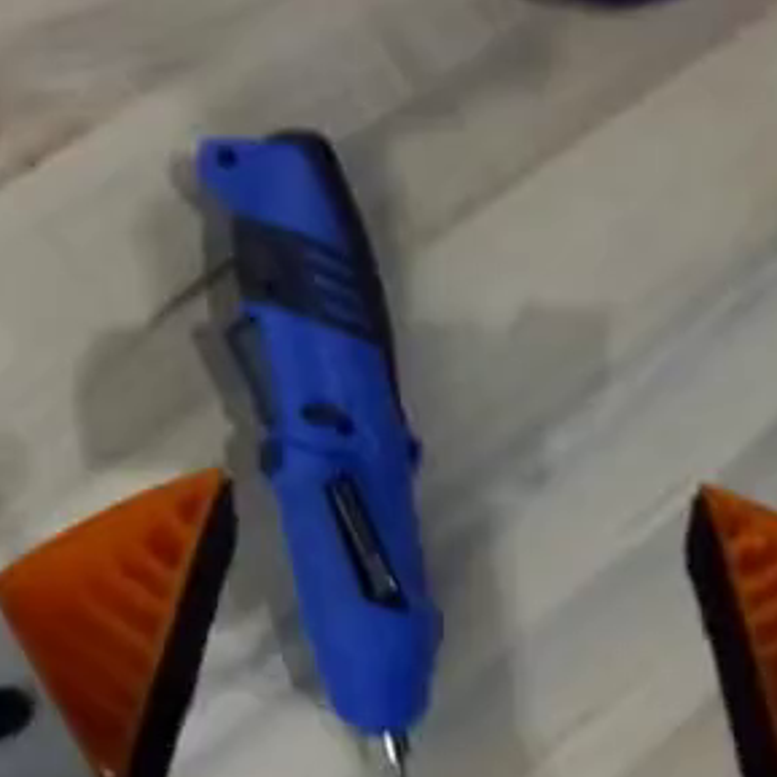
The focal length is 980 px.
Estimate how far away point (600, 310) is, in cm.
38.0
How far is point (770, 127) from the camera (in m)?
0.39
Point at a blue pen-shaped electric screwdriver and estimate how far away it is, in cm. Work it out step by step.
Position in the image: (310, 329)
Edges: (263, 468), (410, 435)
Apparent size = √((410 - 263)² + (468 - 435)²) = 151 px
Physical size ≈ 5.0 cm
Depth = focal length × physical size / apparent size = 980 × 5.0 / 151 = 32.5 cm
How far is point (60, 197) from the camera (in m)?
0.32
